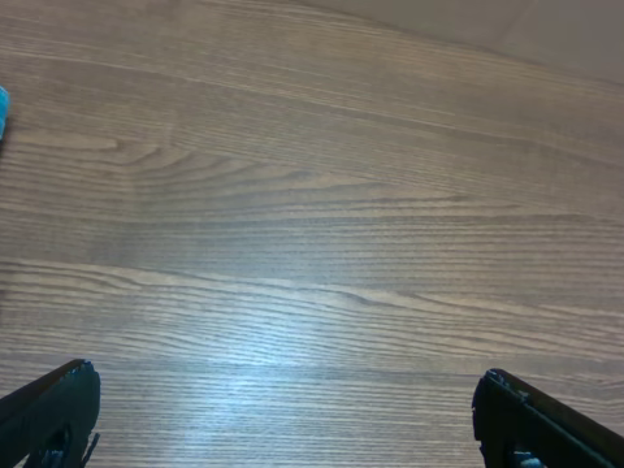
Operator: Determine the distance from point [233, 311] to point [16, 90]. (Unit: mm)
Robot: roughly 282 mm
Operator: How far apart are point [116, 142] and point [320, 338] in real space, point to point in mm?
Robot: roughly 254 mm
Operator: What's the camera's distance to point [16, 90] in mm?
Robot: roughly 366 mm
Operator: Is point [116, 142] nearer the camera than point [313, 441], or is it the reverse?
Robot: point [313, 441]
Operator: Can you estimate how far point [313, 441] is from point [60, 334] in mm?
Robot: roughly 206 mm
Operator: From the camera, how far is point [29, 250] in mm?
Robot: roughly 314 mm
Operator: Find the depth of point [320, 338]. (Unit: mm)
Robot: roughly 360 mm
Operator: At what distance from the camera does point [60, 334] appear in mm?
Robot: roughly 298 mm
